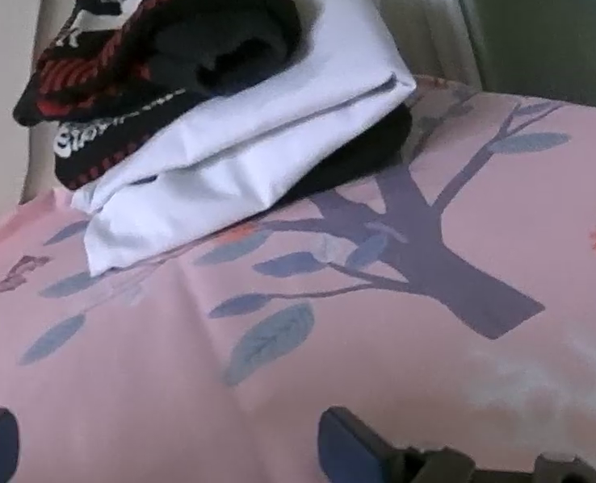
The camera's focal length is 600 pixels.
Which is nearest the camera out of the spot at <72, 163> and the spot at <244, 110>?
spot at <244, 110>
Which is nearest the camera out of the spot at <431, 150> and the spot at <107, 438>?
spot at <107, 438>
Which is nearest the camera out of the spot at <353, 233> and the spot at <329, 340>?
spot at <329, 340>
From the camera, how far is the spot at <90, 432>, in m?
0.199
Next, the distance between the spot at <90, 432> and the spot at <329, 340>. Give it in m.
0.091
